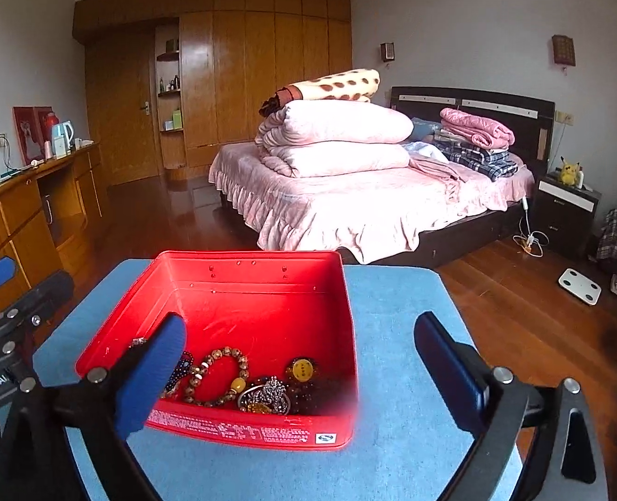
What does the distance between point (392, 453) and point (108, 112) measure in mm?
4079

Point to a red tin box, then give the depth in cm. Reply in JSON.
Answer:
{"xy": [254, 301], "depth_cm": 38.0}

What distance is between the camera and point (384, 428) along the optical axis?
215mm

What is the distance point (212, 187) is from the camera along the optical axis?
115.09 inches

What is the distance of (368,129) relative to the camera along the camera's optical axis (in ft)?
3.732

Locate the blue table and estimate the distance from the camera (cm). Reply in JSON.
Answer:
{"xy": [397, 306], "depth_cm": 36.9}

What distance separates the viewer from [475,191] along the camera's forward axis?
4.205 feet

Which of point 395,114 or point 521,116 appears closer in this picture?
point 395,114

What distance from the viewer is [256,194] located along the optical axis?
4.300 ft

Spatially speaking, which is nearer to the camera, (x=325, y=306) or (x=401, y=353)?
(x=401, y=353)

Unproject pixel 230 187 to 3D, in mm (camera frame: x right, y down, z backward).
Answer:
(-495, -396, -1746)

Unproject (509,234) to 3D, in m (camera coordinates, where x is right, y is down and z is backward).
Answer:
(1.404, -0.096, -1.642)

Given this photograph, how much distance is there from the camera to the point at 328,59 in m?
3.152

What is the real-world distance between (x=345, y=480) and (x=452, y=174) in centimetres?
137.7

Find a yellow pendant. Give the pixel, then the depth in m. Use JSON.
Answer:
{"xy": [301, 371], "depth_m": 0.272}

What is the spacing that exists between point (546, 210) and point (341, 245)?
1576mm

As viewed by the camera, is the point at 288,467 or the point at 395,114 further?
the point at 395,114

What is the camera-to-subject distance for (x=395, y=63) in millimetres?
2662

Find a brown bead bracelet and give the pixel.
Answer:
(219,375)

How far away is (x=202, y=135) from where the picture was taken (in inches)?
116.85

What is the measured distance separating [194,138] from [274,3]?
2.001 m
